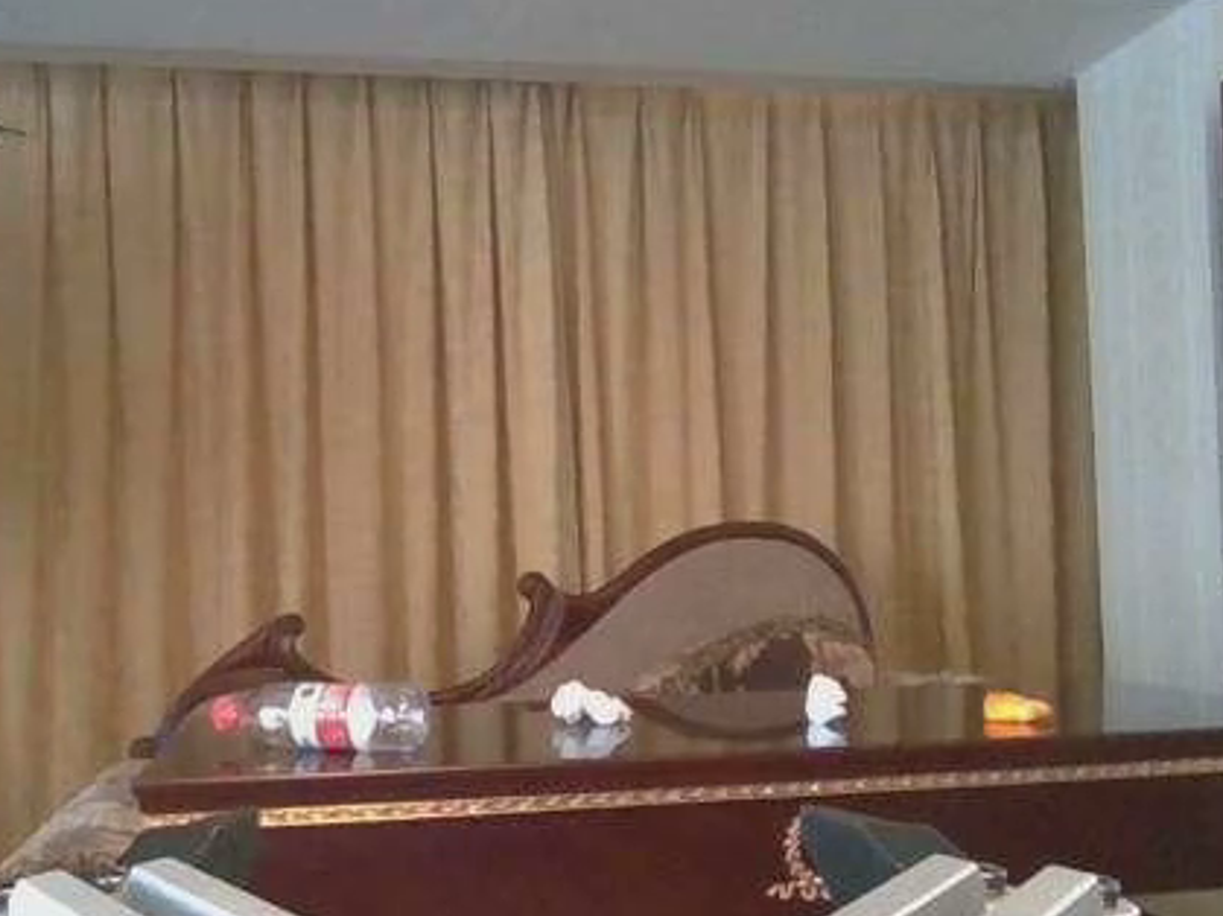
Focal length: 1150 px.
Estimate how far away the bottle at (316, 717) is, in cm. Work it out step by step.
True size ≈ 21.1 cm
Endpoints: (211, 717), (430, 717)
Apparent size = 430 - 211 = 219 px
Distance = focal length × true size / apparent size = 1150 × 21.1 / 219 = 110.8 cm
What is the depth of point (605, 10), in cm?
267.3
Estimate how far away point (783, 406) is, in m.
3.33
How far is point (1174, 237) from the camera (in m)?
2.70
